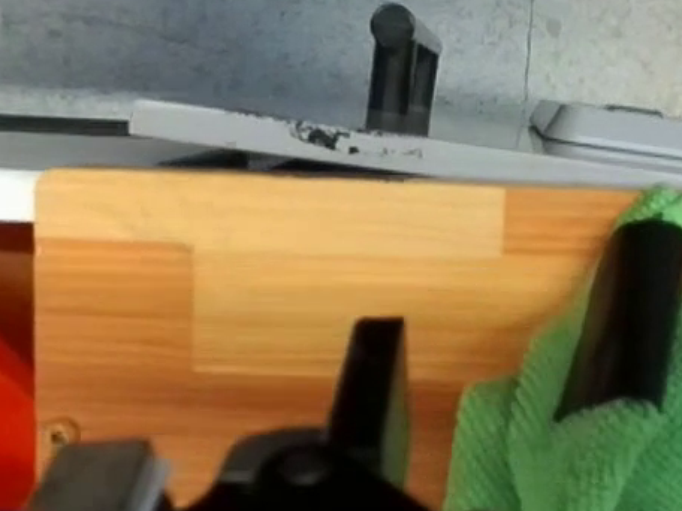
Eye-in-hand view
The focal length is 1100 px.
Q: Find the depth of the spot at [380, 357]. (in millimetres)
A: 142 mm
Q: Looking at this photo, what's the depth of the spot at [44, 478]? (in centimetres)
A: 11.7 cm
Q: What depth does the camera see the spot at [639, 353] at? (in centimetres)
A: 22.3 cm
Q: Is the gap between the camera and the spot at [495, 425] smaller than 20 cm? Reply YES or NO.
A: NO
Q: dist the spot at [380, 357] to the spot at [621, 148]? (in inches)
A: 9.0 in
